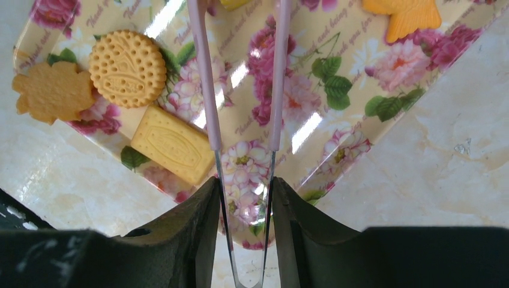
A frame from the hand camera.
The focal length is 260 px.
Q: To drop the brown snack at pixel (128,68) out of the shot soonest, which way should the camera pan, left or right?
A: right
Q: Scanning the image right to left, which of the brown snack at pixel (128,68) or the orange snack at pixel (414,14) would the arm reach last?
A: the brown snack
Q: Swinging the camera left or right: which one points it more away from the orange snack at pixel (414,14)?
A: left
